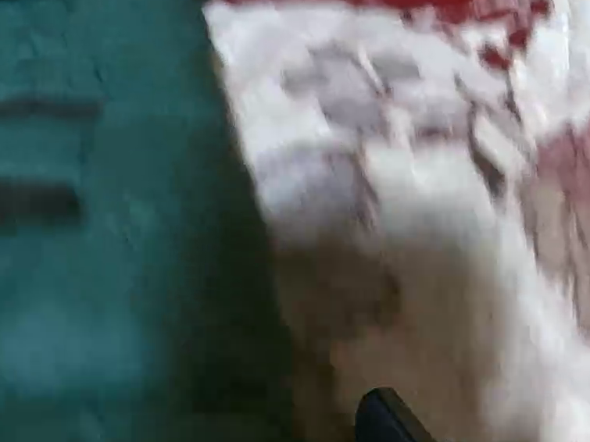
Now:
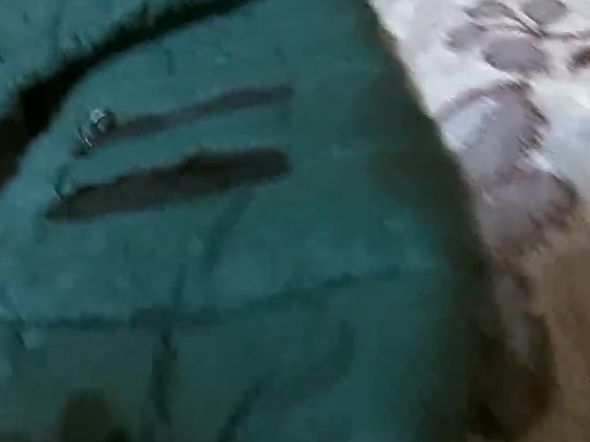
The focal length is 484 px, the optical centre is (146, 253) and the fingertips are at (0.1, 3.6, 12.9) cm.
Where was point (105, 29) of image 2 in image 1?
out of view
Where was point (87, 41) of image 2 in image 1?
out of view
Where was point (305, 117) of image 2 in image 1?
[111, 154]
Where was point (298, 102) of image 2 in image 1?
[106, 132]
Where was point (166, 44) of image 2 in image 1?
out of view
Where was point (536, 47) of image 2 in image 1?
[379, 110]
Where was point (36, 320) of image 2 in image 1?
out of view
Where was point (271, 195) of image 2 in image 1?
[61, 255]
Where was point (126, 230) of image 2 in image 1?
out of view
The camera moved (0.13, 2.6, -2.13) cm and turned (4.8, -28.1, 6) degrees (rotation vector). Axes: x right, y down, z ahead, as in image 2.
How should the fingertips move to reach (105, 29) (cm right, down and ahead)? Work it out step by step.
Same point in image 1: out of view, so can't triangulate
Depth by eye ~ 29.6 cm
Right of the camera ~ -2.7 cm
Down from the camera ~ -14.9 cm
Offset = (right, down, depth) - fingertips = (-2.7, -14.9, 29.6) - (0.1, 3.6, 12.9) = (-2.8, -18.5, 16.7) cm
Would closing now pinch that exact spot? no
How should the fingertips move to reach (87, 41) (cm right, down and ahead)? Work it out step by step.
Same point in image 1: out of view, so can't triangulate
Depth by eye ~ 30.4 cm
Right of the camera ~ -4.0 cm
Down from the camera ~ -14.4 cm
Offset = (right, down, depth) - fingertips = (-4.0, -14.4, 30.4) - (0.1, 3.6, 12.9) = (-4.1, -18.0, 17.5) cm
Would closing now pinch that exact spot? no
